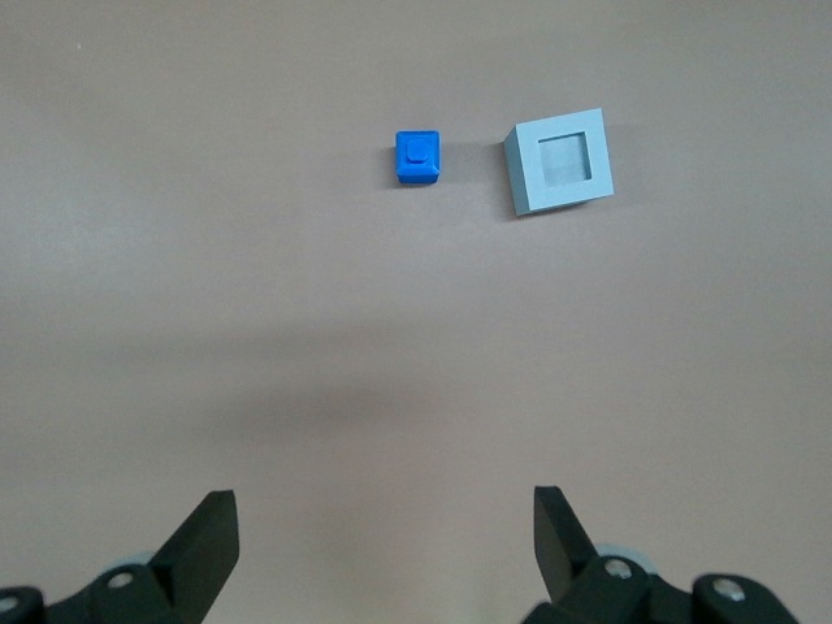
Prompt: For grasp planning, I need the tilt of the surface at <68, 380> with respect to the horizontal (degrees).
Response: 0

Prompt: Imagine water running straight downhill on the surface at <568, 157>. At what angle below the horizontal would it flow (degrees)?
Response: 1

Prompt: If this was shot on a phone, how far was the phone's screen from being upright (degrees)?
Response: 85

